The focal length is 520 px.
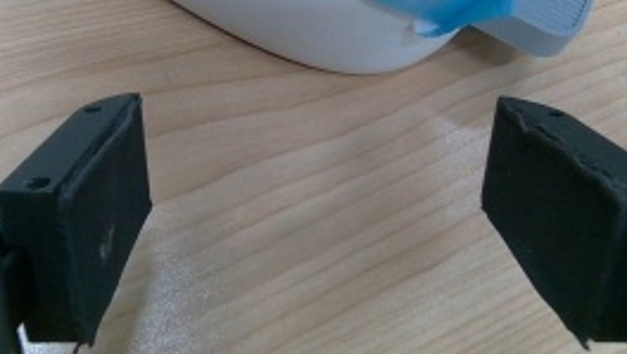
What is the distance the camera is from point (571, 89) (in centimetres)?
19.8

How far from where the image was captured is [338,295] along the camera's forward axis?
0.432ft

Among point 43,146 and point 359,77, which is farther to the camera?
point 359,77

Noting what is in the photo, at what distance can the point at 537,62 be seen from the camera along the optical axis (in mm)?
200

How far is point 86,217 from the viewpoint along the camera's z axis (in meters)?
0.07

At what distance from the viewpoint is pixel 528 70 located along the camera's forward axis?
0.20 metres

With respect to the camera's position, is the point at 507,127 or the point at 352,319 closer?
the point at 507,127

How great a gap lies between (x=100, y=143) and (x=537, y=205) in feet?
0.25

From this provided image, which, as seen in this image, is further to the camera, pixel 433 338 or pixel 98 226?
pixel 433 338

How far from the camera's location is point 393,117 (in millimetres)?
165

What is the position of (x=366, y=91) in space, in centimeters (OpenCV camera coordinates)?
(1.7, -2.8, 16.7)

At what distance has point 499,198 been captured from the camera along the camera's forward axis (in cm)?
10.7

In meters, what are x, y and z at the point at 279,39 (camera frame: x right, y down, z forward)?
(-0.010, -0.041, 0.152)

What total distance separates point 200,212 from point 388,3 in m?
0.07

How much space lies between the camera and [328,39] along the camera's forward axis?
14.9cm

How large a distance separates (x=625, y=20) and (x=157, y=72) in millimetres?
209

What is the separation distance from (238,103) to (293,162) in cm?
2.4
